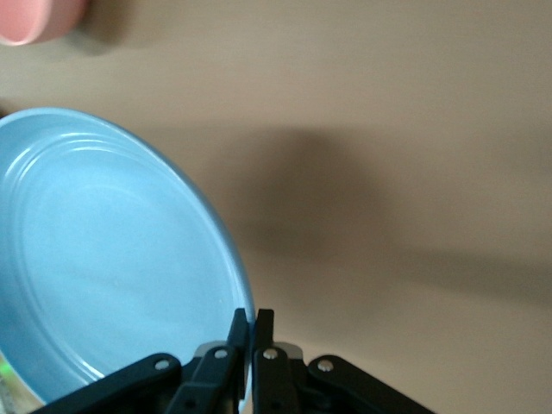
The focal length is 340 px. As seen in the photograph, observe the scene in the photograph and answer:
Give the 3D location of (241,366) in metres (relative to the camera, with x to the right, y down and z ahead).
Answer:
(-0.014, 0.059, 0.124)

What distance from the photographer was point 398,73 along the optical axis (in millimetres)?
220

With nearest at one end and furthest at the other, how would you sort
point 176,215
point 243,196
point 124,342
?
point 176,215 → point 124,342 → point 243,196

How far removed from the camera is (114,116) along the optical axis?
1.149 feet

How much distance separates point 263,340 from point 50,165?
6.91 inches

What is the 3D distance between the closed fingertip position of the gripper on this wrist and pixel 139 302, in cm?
10.5

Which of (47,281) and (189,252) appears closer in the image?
(189,252)

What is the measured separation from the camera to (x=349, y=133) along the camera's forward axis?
24.7 cm

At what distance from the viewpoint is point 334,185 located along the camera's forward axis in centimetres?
26.7

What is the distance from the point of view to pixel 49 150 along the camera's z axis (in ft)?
0.656

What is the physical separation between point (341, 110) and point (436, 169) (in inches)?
3.09

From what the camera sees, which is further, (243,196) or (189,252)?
(243,196)

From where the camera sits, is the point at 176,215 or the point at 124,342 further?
the point at 124,342

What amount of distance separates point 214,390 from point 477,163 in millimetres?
210

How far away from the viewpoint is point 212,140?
11.99 inches

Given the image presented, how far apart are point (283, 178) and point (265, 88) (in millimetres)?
74

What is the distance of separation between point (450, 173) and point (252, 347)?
0.584 feet

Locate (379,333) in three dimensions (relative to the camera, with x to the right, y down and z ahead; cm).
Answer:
(9.0, 11.0, 29.3)

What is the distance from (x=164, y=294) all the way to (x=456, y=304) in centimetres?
21.4

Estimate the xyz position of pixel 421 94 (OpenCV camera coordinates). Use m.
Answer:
(0.094, -0.075, 0.218)

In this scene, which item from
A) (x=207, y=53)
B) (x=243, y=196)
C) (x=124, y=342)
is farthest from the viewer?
(x=243, y=196)

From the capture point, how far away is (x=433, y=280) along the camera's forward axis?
0.838 ft

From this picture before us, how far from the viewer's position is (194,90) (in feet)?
0.969

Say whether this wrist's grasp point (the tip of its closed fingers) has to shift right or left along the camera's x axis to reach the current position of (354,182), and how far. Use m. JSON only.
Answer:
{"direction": "right", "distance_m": 0.070}

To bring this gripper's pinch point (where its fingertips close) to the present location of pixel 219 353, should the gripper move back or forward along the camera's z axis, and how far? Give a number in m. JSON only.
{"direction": "back", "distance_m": 0.046}

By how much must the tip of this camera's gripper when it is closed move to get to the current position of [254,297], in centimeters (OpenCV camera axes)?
(-1.3, 3.3, 18.3)

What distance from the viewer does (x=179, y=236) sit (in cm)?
19.3
